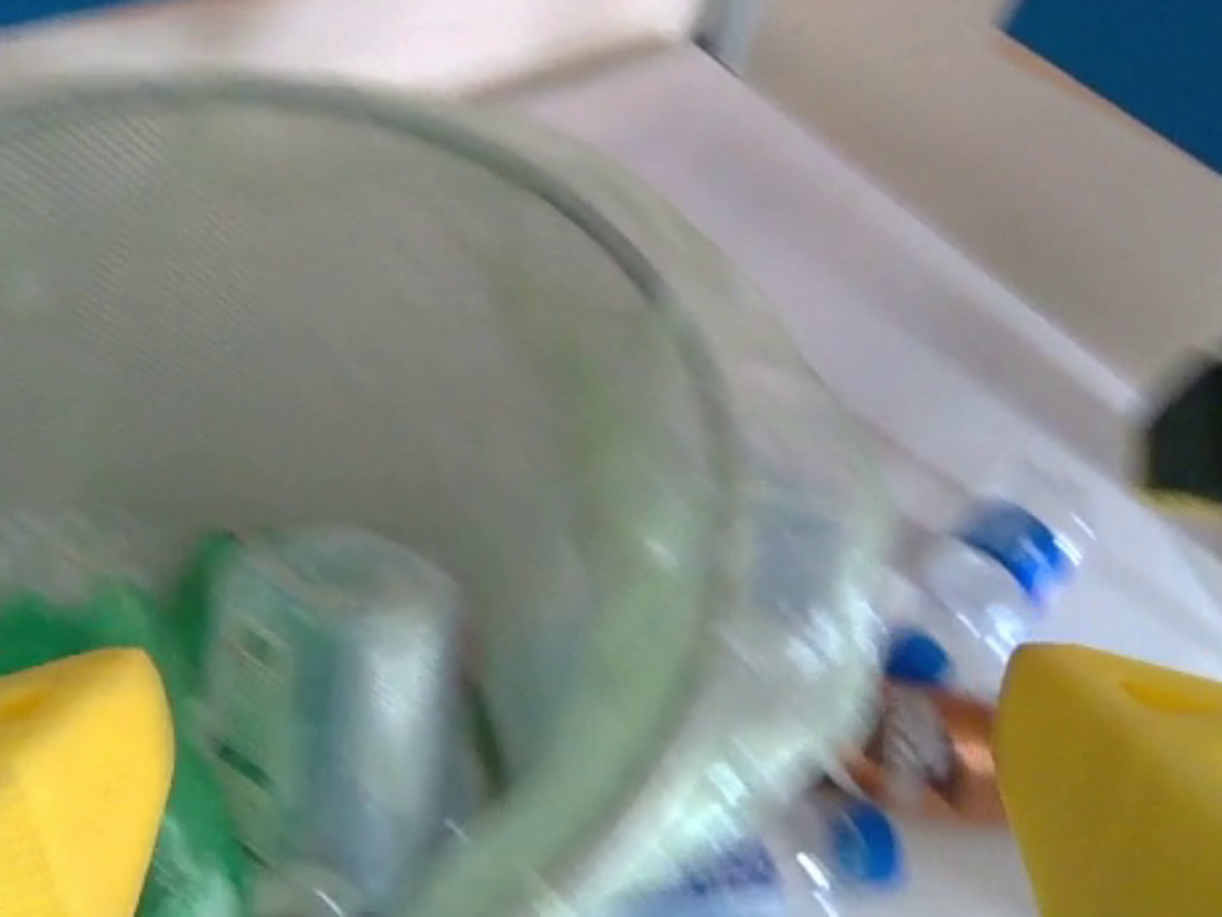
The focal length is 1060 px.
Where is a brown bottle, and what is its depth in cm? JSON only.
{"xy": [926, 760], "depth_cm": 45.5}
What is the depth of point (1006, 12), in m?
0.772
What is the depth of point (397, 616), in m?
0.299
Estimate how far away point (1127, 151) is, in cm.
74.1
